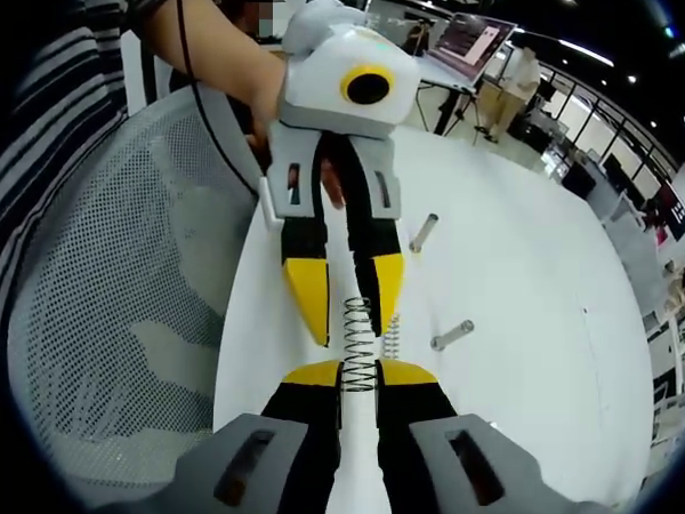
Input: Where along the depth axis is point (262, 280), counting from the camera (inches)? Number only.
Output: 9.4
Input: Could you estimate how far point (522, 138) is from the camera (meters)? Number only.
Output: 3.026
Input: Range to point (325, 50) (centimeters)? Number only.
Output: 8.3
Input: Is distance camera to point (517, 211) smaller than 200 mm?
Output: no
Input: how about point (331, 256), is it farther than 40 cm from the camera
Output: no
